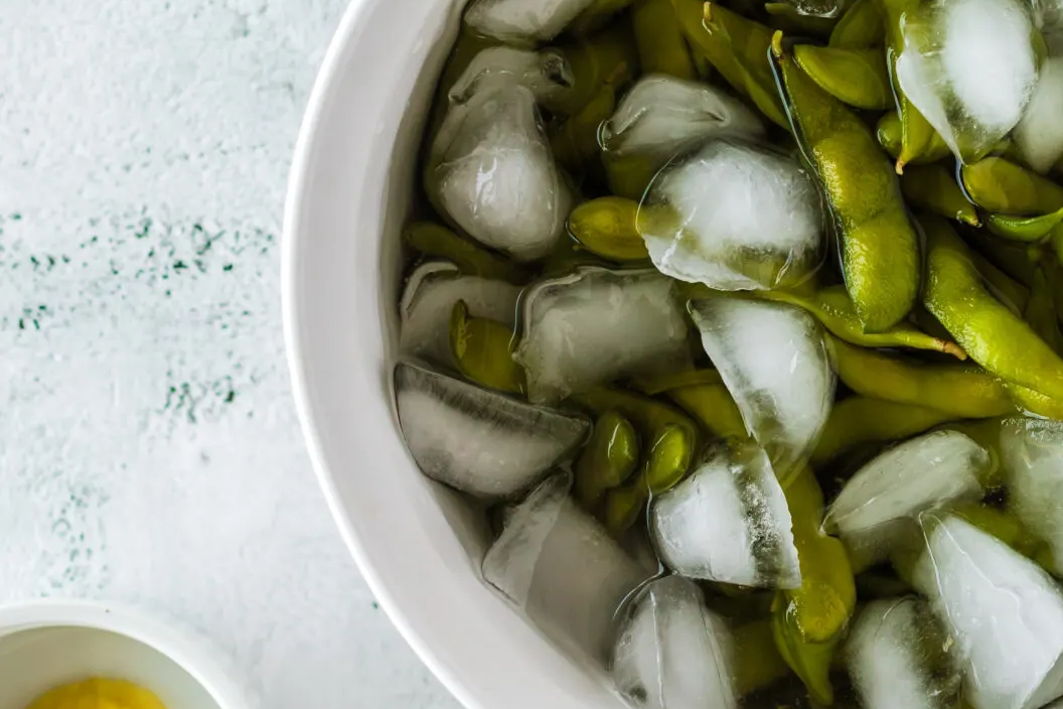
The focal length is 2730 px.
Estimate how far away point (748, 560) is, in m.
0.516
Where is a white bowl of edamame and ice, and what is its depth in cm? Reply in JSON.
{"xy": [882, 274], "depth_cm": 51.8}
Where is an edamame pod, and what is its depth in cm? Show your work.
Position in the image: (854, 196)
Edge pixels: (779, 34), (903, 318)
Size in pixels = sqrt((903 - 779)**2 + (318 - 34)**2) = 310 px
Actual size ~ 5.9 cm
Depth = focal length * actual size / size in pixels = 2730 * 5.9 / 310 = 52.0 cm
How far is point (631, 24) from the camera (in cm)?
53.9
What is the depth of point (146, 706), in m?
0.598
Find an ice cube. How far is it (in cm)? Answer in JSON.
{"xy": [1006, 619], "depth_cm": 51.7}
